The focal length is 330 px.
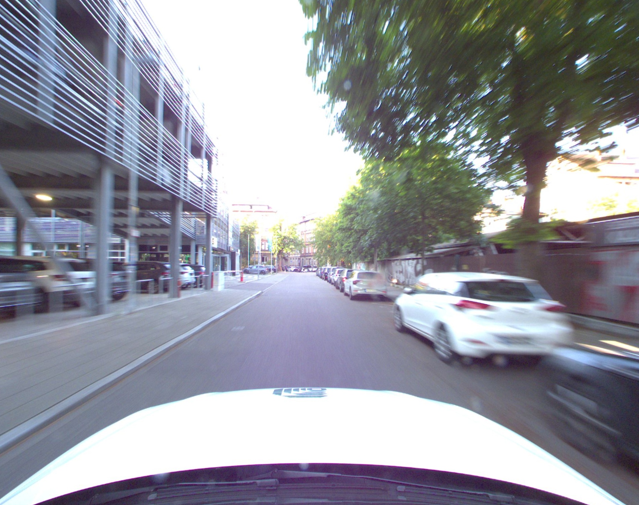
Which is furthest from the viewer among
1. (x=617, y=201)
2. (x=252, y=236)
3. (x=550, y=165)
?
(x=252, y=236)

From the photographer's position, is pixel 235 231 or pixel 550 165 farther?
pixel 235 231

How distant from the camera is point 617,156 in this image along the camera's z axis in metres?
10.6

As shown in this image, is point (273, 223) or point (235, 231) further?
point (273, 223)

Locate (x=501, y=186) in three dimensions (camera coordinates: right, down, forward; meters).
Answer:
(7.19, -2.60, 13.84)

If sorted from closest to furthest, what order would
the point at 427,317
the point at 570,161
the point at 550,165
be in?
the point at 427,317, the point at 570,161, the point at 550,165

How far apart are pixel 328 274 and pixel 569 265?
25736 millimetres

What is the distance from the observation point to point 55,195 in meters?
18.0

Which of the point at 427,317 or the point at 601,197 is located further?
the point at 601,197

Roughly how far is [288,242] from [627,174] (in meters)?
58.0

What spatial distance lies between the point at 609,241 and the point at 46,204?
25.6 meters

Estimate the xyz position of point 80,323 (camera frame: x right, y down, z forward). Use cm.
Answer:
(-540, 158, 696)

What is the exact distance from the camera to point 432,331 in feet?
19.4

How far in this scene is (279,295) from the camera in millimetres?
17691

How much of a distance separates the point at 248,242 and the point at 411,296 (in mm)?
57399

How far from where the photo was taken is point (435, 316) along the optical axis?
5.78 m

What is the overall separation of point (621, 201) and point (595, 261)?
164 feet

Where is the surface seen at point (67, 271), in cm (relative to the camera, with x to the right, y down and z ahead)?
(-732, 54, 897)

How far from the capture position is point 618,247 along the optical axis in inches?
301

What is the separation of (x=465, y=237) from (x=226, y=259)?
35.1 m

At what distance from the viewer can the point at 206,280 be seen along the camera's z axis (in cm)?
1911

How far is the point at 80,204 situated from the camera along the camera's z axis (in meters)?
18.9

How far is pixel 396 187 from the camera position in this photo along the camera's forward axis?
503 inches
